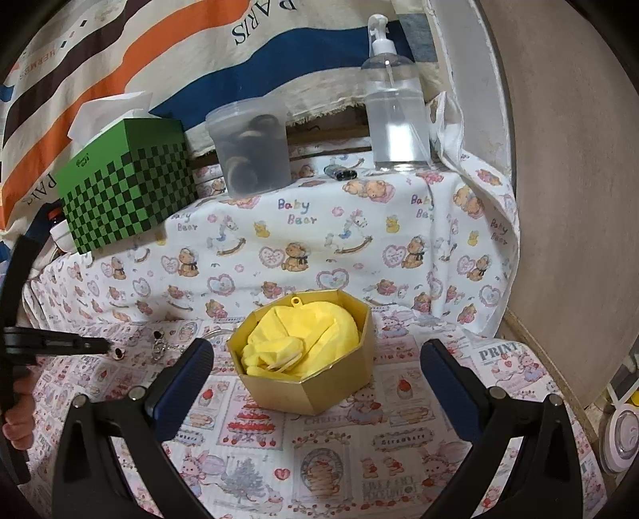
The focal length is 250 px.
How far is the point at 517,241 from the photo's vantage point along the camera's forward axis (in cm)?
19.6

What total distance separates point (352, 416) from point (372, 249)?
0.159m

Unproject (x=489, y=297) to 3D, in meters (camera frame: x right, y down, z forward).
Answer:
(0.231, 0.038, 0.270)

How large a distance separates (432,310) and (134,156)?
0.373 metres

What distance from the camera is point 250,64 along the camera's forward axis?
22.5 cm

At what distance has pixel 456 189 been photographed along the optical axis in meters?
0.212

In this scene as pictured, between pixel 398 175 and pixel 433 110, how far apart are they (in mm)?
97

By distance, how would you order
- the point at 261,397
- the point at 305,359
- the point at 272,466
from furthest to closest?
the point at 305,359 → the point at 261,397 → the point at 272,466

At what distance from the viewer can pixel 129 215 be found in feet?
0.690

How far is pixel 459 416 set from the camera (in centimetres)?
6.2

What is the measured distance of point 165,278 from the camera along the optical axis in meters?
0.271

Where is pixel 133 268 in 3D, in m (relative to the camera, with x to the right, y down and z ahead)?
(-0.253, -0.002, 0.265)

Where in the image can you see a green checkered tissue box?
[128, 188]

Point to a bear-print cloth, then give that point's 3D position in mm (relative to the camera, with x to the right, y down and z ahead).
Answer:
(304, 248), at (-14, -22, 251)

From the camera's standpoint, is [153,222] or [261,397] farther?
[153,222]

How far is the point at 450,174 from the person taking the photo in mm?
212

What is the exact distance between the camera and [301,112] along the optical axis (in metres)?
0.242

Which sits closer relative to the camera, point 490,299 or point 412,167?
point 412,167

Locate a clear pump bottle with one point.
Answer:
(395, 112)

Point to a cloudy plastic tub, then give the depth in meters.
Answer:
(252, 152), 0.226 meters

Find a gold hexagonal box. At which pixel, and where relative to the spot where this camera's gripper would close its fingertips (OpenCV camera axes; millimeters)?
(320,393), offset (0, 49, 23)

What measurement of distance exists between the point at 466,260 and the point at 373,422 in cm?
21.0

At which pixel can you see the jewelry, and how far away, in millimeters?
(160,348), 253 millimeters
